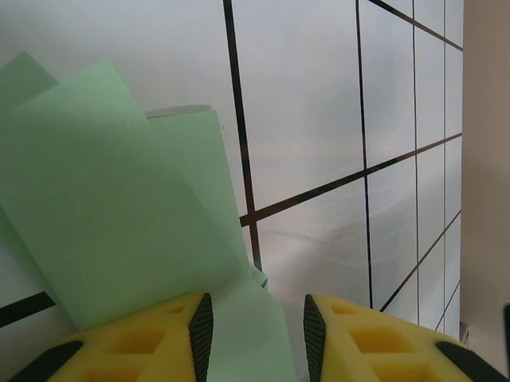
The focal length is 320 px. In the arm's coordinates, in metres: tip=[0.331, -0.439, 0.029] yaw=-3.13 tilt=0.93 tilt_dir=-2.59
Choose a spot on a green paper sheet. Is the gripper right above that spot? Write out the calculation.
Green paper sheet: at (117, 231)
Spot straight below the gripper: (225, 296)
Gap right in the image: about -0.036 m
Gap up in the image: about 0.025 m
Image right, in the arm's axes = (cos(yaw), sin(yaw)) = (cos(-3.13), sin(-3.13)) = (-1.000, -0.012)
Image up, in the arm's axes = (-sin(yaw), cos(yaw)) = (0.012, -1.000)
Move = gap right * image right + gap up * image up = -0.036 * (-1.000, -0.012) + 0.025 * (0.012, -1.000) = (0.036, -0.025) m
New position = tip + move = (0.331, -0.439) + (0.036, -0.025) = (0.367, -0.464) m
Distance to move = sqrt(0.036^2 + (-0.025)^2) = 0.044 m
Lined up (within 0.02 m)? 0.044 >= 0.02, so no
